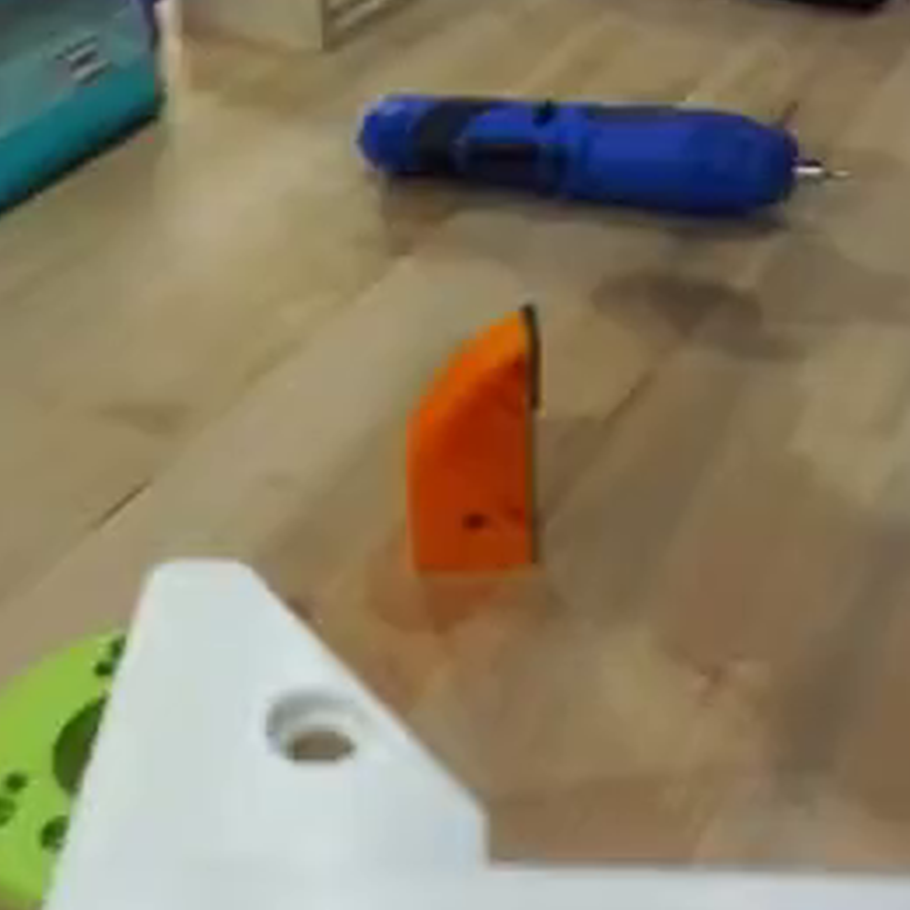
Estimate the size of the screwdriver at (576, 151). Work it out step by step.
True size ~ 22.6 cm
Opposite edges: (362, 134), (826, 173)
Size in pixels = sqrt((826 - 362)**2 + (173 - 134)**2) = 466 px
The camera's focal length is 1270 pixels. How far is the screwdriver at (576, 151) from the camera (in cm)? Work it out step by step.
Distance from the camera = focal length * true size / size in pixels = 1270 * 22.6 / 466 = 61.6 cm
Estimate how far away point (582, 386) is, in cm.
49.5
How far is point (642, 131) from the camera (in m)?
0.579
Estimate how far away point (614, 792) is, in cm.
34.9
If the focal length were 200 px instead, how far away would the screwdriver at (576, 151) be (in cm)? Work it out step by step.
Distance from the camera = focal length * true size / size in pixels = 200 * 22.6 / 466 = 9.7 cm
